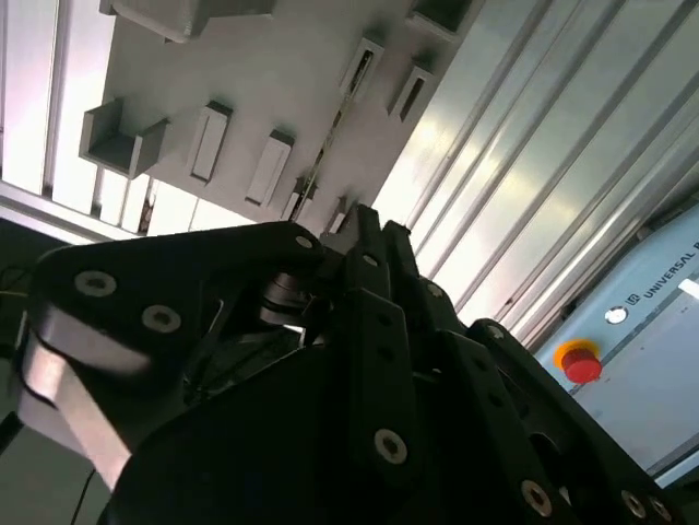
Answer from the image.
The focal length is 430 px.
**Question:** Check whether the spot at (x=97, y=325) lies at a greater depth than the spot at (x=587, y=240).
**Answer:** no

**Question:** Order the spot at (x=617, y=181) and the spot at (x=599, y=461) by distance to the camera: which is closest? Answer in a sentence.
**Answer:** Looking at the spot at (x=617, y=181) and the spot at (x=599, y=461), what sits nearer the lens is the spot at (x=599, y=461).

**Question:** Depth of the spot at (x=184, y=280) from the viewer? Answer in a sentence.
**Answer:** Measured from the camera, the spot at (x=184, y=280) is 0.084 meters away.

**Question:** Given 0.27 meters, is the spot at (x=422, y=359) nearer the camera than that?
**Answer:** yes

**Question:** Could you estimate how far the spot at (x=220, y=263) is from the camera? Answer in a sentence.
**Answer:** The camera's distance to the spot at (x=220, y=263) comes out to 0.094 meters.

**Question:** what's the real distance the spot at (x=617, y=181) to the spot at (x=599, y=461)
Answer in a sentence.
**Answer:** The real-world distance between the spot at (x=617, y=181) and the spot at (x=599, y=461) is approximately 0.296 meters.

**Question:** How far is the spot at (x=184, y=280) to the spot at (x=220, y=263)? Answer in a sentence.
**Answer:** The Euclidean distance from the spot at (x=184, y=280) to the spot at (x=220, y=263) measures 0.011 meters.

